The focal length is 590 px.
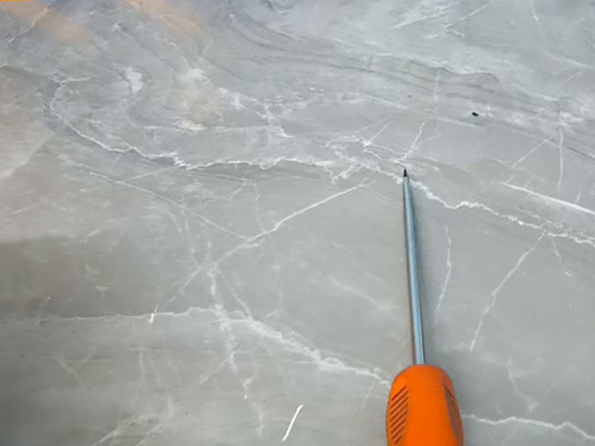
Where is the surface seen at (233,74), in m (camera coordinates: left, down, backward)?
(0.030, -0.074, -0.342)

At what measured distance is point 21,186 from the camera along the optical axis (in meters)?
0.31

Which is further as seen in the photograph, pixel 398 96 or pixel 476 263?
pixel 398 96

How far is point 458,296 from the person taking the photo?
21.3 cm

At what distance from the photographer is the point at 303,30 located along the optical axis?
0.36 metres

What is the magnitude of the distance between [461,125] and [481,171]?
3.3cm

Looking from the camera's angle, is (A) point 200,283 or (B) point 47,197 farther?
(B) point 47,197

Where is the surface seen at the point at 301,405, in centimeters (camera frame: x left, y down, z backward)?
(-0.3, 5.5, -20.0)

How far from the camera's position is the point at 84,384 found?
0.743 feet

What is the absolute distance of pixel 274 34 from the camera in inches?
14.26

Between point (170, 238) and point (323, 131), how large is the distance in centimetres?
8.4

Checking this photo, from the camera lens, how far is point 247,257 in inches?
9.82

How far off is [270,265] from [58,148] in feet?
0.44

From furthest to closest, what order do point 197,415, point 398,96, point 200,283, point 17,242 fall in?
point 398,96
point 17,242
point 200,283
point 197,415

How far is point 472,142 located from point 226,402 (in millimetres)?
149

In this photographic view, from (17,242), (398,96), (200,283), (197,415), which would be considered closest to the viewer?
(197,415)

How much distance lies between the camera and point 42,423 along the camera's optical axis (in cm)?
22.0

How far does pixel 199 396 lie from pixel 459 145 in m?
0.15

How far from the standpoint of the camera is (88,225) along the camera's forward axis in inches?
11.06

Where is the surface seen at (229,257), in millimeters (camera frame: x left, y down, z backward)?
(24, 13, -252)

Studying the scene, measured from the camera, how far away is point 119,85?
350 mm

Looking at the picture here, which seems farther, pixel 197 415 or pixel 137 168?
pixel 137 168

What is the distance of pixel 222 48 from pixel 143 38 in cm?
5.0
